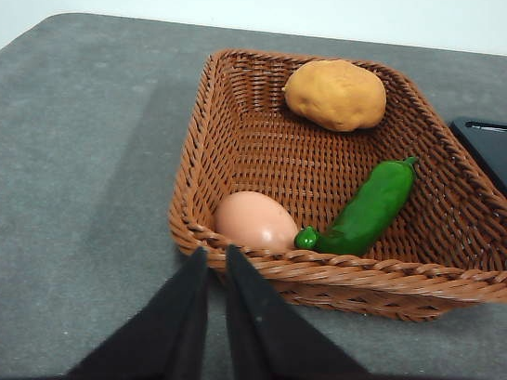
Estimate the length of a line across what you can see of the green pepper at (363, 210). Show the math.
True size ~ 2.9 cm
Edge pixels: (352, 197), (382, 232)
Apparent size = sqrt((382 - 352)**2 + (232 - 197)**2) = 46 px
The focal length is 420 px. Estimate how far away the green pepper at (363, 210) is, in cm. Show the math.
Depth = focal length * true size / apparent size = 420 * 2.9 / 46 = 26.5 cm
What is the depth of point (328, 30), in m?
0.71
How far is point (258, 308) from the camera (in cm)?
8.6
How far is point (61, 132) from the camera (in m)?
0.39
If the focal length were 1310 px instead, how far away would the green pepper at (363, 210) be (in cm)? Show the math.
Depth = focal length * true size / apparent size = 1310 * 2.9 / 46 = 82.6 cm
